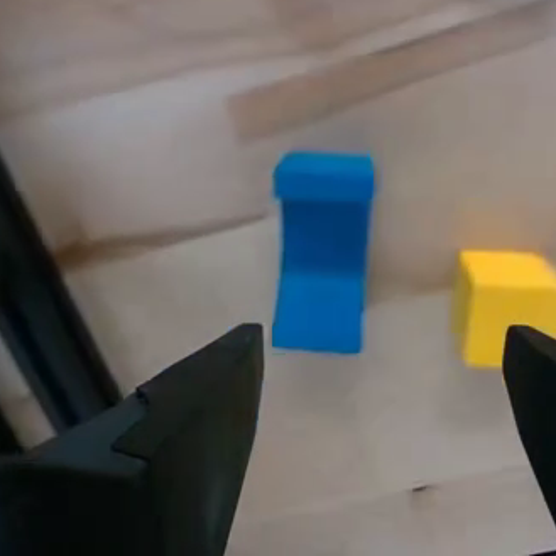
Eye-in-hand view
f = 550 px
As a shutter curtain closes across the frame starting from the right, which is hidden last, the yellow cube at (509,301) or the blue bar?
the blue bar

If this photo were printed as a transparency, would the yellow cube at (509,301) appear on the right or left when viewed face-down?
left

